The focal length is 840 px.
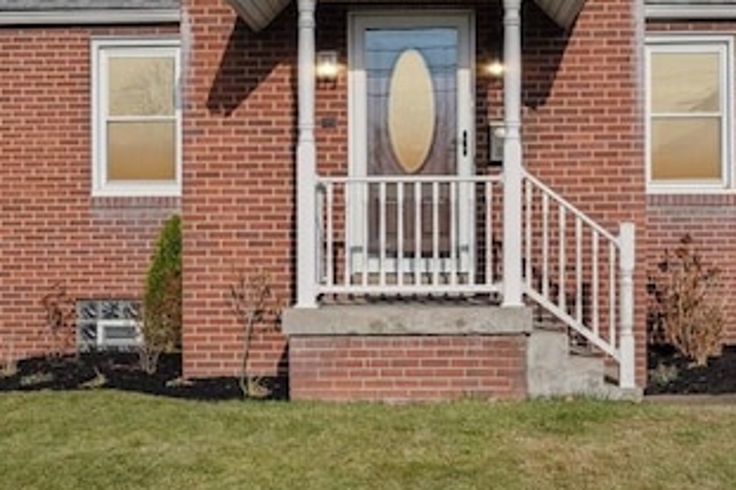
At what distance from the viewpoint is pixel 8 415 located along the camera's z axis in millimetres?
6668

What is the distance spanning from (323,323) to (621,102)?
3174mm

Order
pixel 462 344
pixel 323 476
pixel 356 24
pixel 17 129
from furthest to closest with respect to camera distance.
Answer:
1. pixel 17 129
2. pixel 356 24
3. pixel 462 344
4. pixel 323 476

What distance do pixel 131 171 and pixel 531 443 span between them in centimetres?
572

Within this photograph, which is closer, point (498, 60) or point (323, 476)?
point (323, 476)

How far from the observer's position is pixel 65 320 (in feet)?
30.2

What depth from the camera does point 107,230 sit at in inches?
364

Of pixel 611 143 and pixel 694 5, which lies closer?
pixel 611 143

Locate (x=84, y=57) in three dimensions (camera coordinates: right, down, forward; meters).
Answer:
(-3.07, -2.04, 9.17)

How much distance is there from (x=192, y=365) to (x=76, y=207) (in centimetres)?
273

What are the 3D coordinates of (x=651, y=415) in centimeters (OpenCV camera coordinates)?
(203, 120, 604)

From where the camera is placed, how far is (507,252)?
6.50 m

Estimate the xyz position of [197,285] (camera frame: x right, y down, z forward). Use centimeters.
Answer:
(-147, 34, 747)

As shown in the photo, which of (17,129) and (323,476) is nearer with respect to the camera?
(323,476)

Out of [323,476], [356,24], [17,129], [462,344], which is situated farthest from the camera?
[17,129]

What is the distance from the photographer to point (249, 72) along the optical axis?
744 centimetres

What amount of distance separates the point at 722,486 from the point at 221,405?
3643 millimetres

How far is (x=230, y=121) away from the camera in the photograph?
7.44 meters

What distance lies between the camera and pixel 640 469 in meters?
4.95

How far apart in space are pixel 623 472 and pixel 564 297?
2.13m

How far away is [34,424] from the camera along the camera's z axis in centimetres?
633

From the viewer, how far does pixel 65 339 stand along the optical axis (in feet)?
30.2

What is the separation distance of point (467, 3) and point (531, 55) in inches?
30.6
